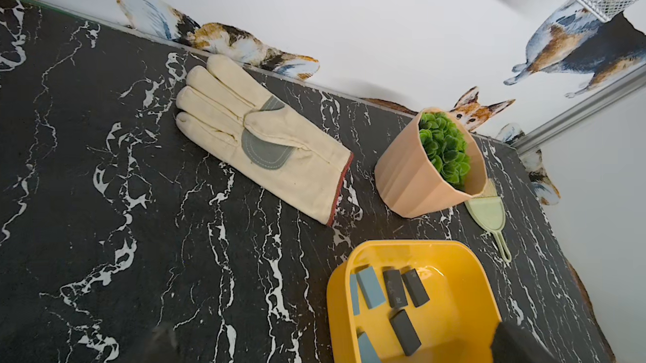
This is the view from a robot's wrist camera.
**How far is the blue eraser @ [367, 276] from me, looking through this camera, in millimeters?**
424 mm.

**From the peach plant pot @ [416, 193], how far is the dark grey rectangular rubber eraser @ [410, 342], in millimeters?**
174 mm.

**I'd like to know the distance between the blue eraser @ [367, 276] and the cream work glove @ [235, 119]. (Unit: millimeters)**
254 mm.

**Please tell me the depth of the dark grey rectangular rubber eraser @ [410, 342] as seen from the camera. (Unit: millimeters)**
413 mm.

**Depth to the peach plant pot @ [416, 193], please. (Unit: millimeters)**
450 mm.

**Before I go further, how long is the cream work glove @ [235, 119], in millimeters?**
240 mm.

